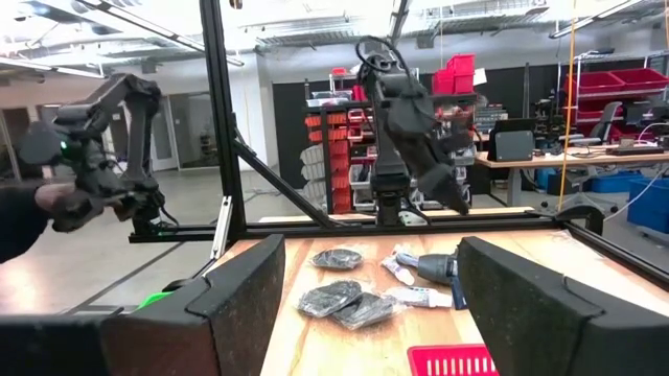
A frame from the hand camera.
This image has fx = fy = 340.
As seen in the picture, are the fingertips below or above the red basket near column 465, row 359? In the picture, the fingertips are above the red basket near column 465, row 359.
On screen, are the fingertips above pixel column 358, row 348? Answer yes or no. Yes.
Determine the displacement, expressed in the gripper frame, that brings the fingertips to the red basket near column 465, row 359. Measured from the fingertips in the gripper's frame, the red basket near column 465, row 359 lies 4.0 inches right, 7.3 inches down and 4.9 inches forward.
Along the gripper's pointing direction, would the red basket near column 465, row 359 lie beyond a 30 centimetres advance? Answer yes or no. No
